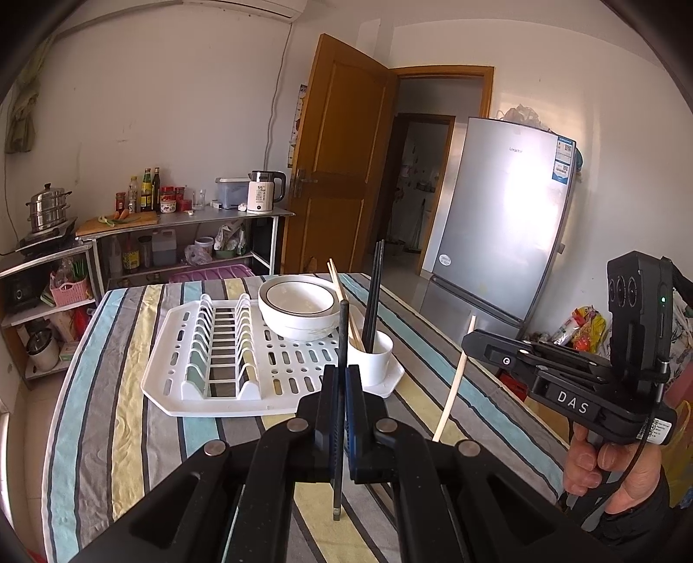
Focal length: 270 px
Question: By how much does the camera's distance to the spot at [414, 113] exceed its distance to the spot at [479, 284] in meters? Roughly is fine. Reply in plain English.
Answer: Seen from the camera, the spot at [414, 113] lies further off than the spot at [479, 284] by about 1.6 metres.

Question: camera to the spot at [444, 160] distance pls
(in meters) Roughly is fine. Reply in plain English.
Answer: The camera is separated from the spot at [444, 160] by 2.6 metres.

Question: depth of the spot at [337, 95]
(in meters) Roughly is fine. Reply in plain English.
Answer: The camera is separated from the spot at [337, 95] by 1.3 metres.

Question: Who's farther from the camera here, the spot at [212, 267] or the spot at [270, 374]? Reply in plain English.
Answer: Out of the spot at [212, 267] and the spot at [270, 374], the one further from the camera is the spot at [212, 267].

